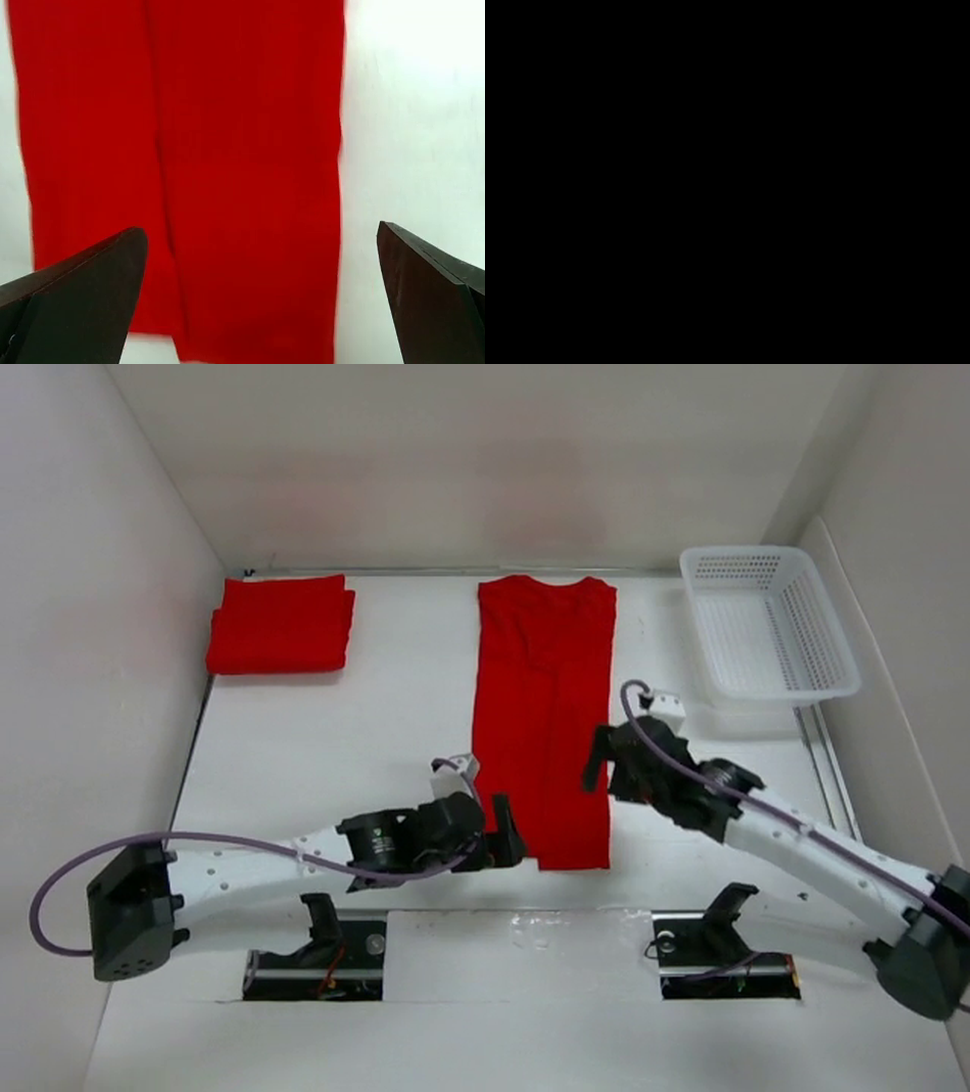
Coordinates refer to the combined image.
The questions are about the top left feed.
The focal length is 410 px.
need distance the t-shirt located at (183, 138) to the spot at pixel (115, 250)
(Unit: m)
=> 0.160 m
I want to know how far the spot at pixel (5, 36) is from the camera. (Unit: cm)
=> 31.2 cm
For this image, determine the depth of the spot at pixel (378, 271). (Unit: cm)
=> 24.8 cm
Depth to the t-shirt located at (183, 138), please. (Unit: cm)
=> 27.6 cm
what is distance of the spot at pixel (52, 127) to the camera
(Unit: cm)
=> 30.7 cm
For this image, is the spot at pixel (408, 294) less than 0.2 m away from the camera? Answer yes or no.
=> yes
